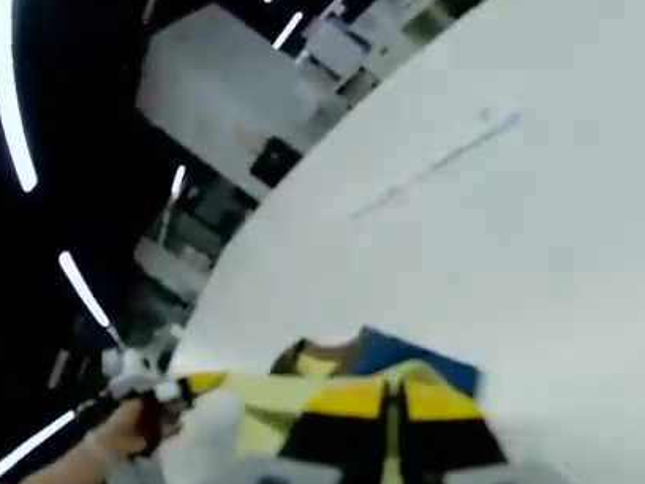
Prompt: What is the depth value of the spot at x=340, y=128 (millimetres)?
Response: 1041 mm

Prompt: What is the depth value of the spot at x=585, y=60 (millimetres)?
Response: 207 mm

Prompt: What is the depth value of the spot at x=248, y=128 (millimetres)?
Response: 2762 mm

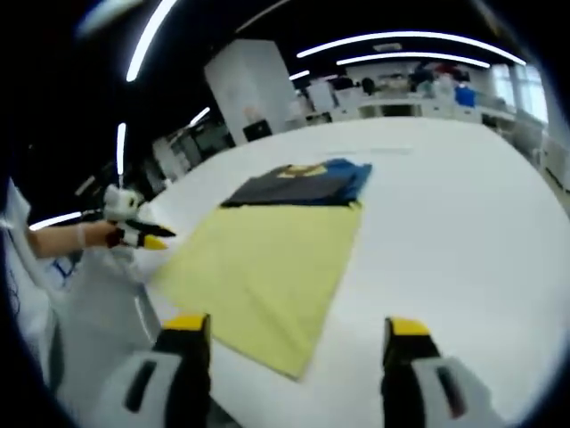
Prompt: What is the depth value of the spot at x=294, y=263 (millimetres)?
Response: 223 mm

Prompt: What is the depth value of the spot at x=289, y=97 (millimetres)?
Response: 2684 mm

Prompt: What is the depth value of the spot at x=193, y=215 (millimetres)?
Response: 503 mm

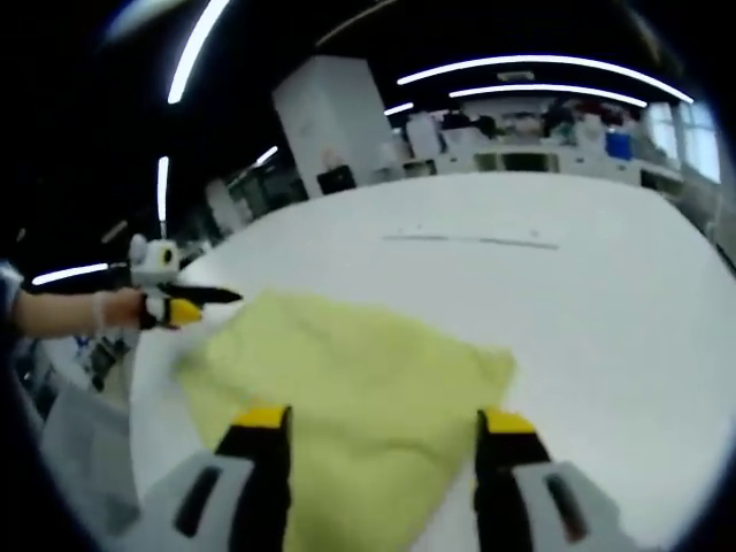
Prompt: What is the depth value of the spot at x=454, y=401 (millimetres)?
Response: 143 mm

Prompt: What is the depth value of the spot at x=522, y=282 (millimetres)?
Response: 224 mm

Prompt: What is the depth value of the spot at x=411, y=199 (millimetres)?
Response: 648 mm

